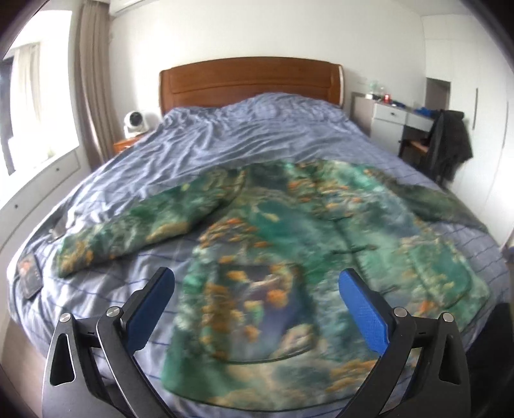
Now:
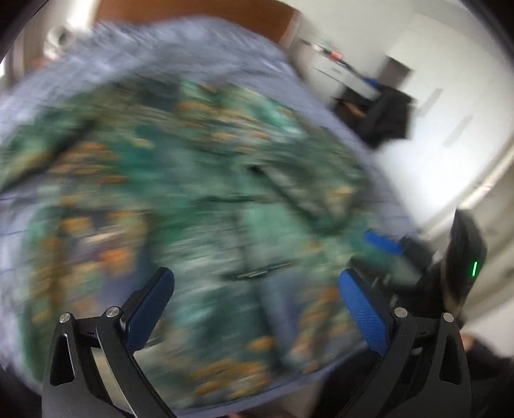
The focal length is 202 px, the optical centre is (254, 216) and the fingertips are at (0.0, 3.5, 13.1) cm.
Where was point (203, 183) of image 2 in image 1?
[329, 242]
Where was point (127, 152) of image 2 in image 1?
[264, 224]
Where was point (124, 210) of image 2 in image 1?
[277, 264]
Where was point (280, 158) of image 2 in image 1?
[375, 214]
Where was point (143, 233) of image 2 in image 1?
[291, 278]
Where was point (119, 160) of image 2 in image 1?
[260, 230]
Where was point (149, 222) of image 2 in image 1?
[296, 271]
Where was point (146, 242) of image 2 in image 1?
[297, 284]
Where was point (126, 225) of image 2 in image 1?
[279, 274]
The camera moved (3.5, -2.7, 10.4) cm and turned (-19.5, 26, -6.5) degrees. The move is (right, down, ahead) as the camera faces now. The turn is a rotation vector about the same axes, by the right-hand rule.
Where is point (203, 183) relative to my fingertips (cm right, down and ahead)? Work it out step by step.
In image 1: (329, 242)
Lens distortion: too large to triangulate
Depth by eye ≈ 26.1 cm
Right of the camera ≈ -6.8 cm
Down from the camera ≈ -4.3 cm
From the fingertips = (right, down, depth) − fingertips = (-6.8, -4.3, 26.1) − (0.0, 3.5, 13.1) = (-6.8, -7.8, 13.0) cm
Would the fingertips close on that exact spot? no
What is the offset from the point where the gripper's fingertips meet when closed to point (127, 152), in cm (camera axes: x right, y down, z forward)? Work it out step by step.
In image 1: (264, 224)
Lens distortion: too large to triangulate
Depth by eye ≈ 23.3 cm
Right of the camera ≈ -17.9 cm
Down from the camera ≈ -8.9 cm
From the fingertips = (right, down, depth) − fingertips = (-17.9, -8.9, 23.3) − (0.0, 3.5, 13.1) = (-17.9, -12.4, 10.2) cm
Would the fingertips close on that exact spot? no
